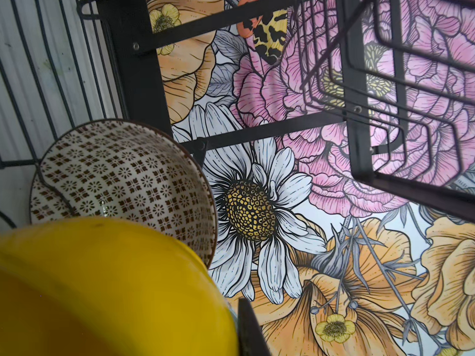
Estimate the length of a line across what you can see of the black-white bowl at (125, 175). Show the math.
Real size ≈ 10.4 cm
Edge pixels: (40, 162), (214, 205)
Apparent size = √((214 − 40)² + (205 − 162)²) = 179 px
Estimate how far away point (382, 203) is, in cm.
32.3
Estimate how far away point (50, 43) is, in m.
0.165
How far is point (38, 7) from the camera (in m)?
0.159
